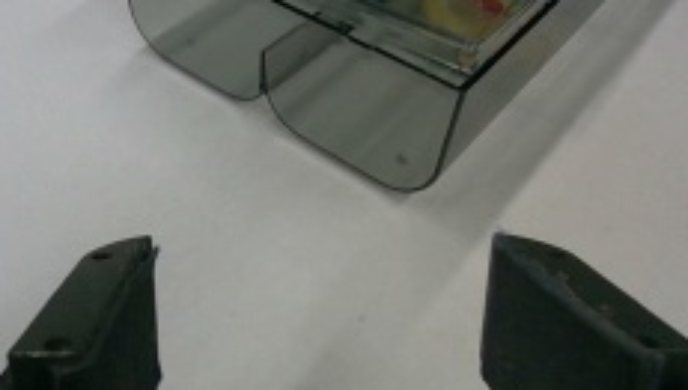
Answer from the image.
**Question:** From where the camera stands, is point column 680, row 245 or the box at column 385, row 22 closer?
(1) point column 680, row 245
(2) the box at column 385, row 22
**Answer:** (2)

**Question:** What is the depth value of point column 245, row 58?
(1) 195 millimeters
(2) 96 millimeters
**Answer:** (1)

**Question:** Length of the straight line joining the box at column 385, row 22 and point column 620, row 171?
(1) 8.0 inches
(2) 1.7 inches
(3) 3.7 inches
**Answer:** (3)

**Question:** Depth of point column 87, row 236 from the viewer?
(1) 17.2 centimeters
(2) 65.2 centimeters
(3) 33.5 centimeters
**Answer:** (1)

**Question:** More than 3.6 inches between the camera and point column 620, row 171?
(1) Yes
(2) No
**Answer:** (1)

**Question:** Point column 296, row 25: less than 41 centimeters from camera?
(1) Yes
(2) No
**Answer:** (1)

